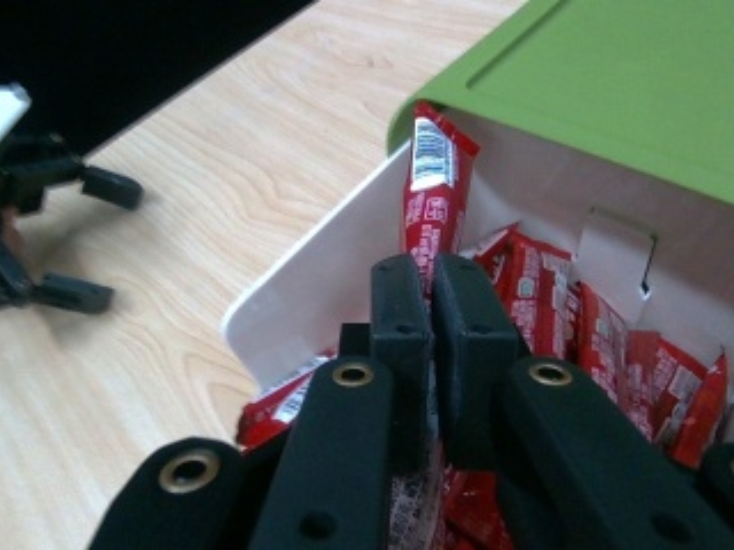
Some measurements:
Which is nearest the camera out of the spot at pixel (535, 56) and the spot at pixel (72, 326)? the spot at pixel (535, 56)
If I'm looking through this camera, how far away is the spot at pixel (120, 51)? 659 millimetres
How much more distant from the viewpoint is the spot at pixel (512, 228) than the spot at pixel (356, 221)? 41 millimetres
Does the gap between the lens and the spot at pixel (553, 97) exceed 370 millimetres? no
